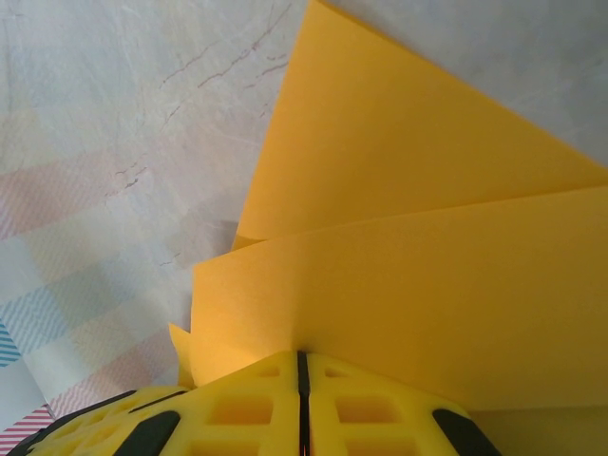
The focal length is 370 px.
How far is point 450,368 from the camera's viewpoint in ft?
0.21

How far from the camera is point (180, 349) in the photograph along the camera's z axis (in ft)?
0.43

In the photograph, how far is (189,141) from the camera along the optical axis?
0.09m

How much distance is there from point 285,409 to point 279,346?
29 mm

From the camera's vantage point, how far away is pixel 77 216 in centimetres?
15.6

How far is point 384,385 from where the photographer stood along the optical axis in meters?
0.07

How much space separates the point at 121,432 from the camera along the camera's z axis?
0.12 metres

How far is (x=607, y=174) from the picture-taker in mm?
42

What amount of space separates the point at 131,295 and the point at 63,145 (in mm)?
63

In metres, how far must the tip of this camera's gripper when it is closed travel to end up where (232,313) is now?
0.02

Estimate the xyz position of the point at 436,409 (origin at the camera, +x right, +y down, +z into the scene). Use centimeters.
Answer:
(2.3, 3.0, 6.2)

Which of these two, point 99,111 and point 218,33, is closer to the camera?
point 218,33

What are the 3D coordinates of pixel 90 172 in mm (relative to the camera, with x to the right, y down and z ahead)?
(-73, -20, 130)

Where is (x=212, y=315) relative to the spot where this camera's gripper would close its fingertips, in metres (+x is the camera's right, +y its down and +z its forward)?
(-0.026, -0.011, 0.010)

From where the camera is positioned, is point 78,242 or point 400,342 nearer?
point 400,342

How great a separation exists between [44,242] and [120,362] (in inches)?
3.11

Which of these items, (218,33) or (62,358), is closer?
(218,33)

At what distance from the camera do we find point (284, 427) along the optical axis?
0.06 meters

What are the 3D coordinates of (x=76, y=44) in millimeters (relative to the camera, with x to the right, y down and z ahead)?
(-62, -52, 103)

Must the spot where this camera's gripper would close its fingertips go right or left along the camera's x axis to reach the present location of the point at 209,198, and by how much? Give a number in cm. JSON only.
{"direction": "left", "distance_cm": 2.4}

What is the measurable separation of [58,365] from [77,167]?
29.3 cm

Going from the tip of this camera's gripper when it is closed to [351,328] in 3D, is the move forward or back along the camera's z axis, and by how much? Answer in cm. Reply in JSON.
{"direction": "back", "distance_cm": 1.8}

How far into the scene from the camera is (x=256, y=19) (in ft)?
0.21

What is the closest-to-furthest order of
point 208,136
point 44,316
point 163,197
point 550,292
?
point 550,292, point 208,136, point 163,197, point 44,316

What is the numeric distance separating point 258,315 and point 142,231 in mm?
56

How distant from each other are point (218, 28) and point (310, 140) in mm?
28

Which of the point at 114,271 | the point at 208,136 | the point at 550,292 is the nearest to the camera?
the point at 550,292
